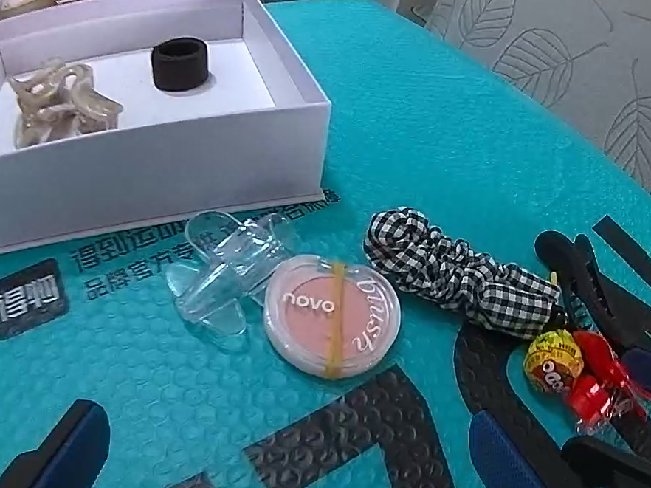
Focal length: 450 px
Query: After exchanging the two side halves of this picture, would the right half contain the checked scrunchie?
Result: no
Query: Suppose the picture is mirrored left-to-right. Is the checked scrunchie then to the left or right of the round pink blush compact?
Result: left
